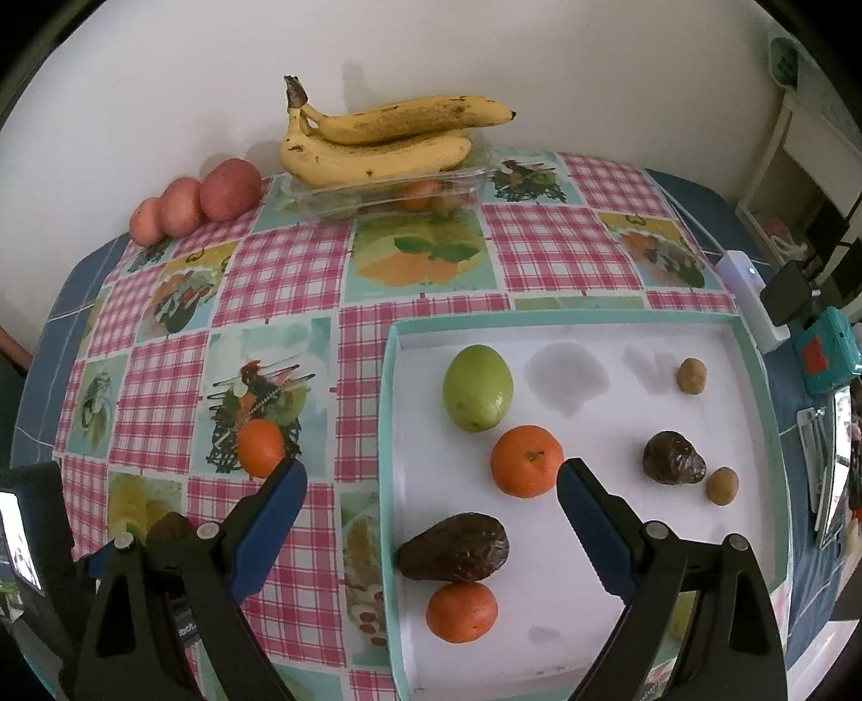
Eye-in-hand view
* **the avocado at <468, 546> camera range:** 5 in.
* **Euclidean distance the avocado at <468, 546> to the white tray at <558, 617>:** 3 in.
